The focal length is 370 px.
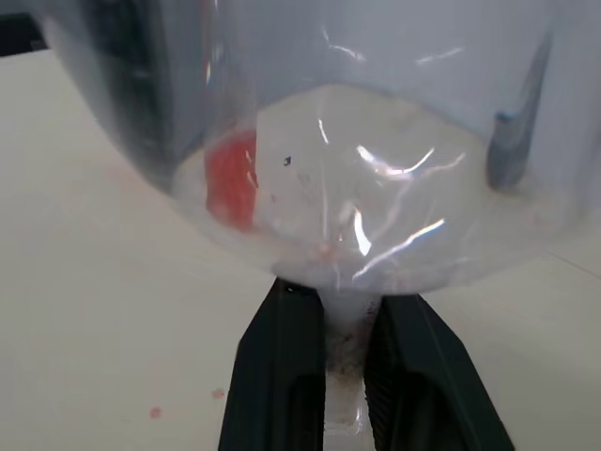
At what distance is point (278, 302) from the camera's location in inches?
2.68

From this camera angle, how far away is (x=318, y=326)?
65 millimetres

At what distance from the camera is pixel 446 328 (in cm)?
6.7

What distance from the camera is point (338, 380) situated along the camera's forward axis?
0.266ft

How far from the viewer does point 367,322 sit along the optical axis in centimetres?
7.2

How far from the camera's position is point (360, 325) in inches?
2.85

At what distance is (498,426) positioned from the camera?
0.188 ft

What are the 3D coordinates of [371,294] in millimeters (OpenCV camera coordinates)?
(14, 13, 70)

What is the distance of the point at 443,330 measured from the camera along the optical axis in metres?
0.067

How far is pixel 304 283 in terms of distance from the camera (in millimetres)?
72
